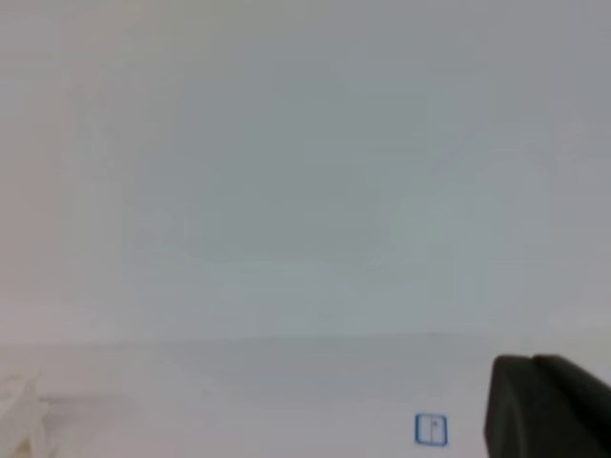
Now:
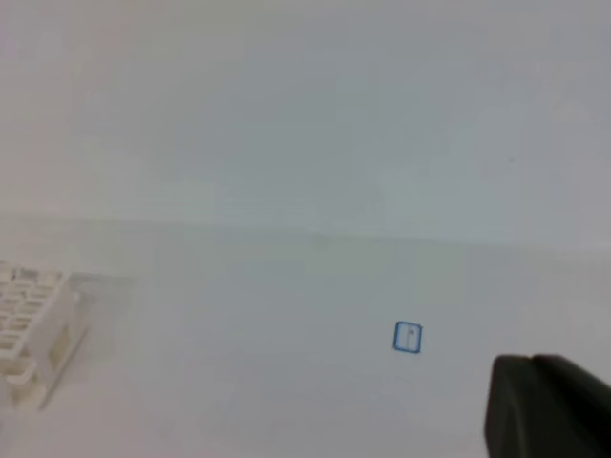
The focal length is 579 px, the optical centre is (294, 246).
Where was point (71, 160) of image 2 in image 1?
[50, 280]
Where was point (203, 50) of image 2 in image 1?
[183, 147]
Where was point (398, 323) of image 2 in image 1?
[418, 416]
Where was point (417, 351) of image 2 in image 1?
[444, 443]
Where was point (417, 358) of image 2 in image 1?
[445, 450]
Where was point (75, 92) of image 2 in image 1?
[56, 204]
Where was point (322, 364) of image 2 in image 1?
out of view
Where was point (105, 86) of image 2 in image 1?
[86, 195]
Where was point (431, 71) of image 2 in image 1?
[410, 147]
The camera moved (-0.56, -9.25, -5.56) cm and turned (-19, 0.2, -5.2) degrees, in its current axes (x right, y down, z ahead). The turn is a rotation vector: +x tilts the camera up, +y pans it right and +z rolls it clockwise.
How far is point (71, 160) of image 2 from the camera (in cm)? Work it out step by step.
Same point in image 1: (50, 280)
Lens distortion: small
Without the rotation = (50, 280) rotated by (19, -0.2, 5.2) degrees = (44, 60)
Shift in y = 60 - 160 = -100 px
Pixels from centre = 60 - 246 = -186 px
Depth = (focal length * move down - pixels from centre * move ahead) / shift = (579 * (-9.25) - (-186) * (-5.56)) / (-100) = (-5355.75 - 1034.16) / (-100) = -6389.91 / (-100) = 63.9 cm
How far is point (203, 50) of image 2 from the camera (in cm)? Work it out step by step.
Same point in image 1: (183, 147)
Lens distortion: small
Without the rotation = (183, 147) rotated by (19, -0.2, 5.2) degrees = (187, -83)
Shift in y = -83 - 50 = -133 px
Pixels from centre = -83 - 246 = -329 px
Depth = (focal length * move down - pixels from centre * move ahead) / shift = (579 * (-9.25) - (-329) * (-5.56)) / (-133) = (-5355.75 - 1829.24) / (-133) = -7184.99 / (-133) = 54.0 cm
